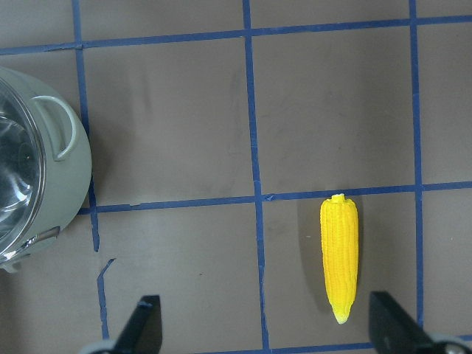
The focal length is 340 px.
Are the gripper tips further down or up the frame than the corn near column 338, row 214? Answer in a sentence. In the frame, the gripper tips appear further down.
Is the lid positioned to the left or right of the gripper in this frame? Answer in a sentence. It's left for the lid.
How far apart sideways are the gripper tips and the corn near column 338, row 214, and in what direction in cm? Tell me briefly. Just about 12.1 centimeters to the right.
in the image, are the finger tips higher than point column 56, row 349 Yes.
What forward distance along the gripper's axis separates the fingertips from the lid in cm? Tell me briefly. 30.6 centimeters in the pointing direction.
